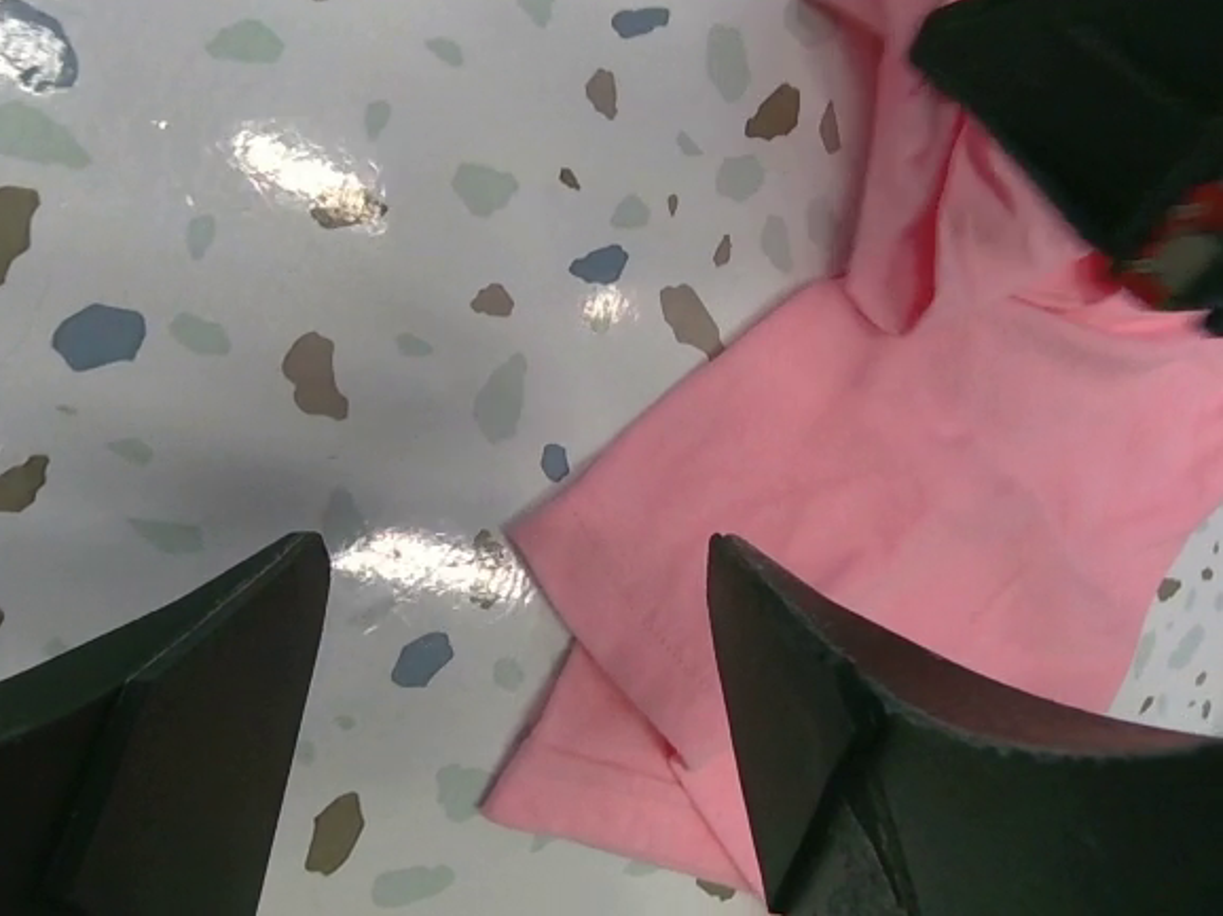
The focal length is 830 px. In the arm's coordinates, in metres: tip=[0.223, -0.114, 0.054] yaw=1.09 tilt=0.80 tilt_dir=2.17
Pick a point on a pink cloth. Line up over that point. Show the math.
Pink cloth: pixel (961, 434)
Going straight down, the gripper lands at: (431, 491)
Gap right in the image ≈ 0.176 m
Gap up in the image ≈ 0.002 m
Image right, in the arm's axes = (cos(yaw), sin(yaw)) = (cos(1.09), sin(1.09)) = (0.462, 0.887)
Image up, in the arm's axes = (-sin(yaw), cos(yaw)) = (-0.887, 0.462)
Move = gap right × image right + gap up × image up = 0.176 × (0.462, 0.887) + 0.002 × (-0.887, 0.462) = (0.080, 0.157) m
Target = tip + move = (0.223, -0.114) + (0.080, 0.157) = (0.303, 0.043) m
Length of the move = √(0.080² + 0.157²) = 0.176 m
Lined up already (within 0.02 m)? 0.176 ≥ 0.02, so no
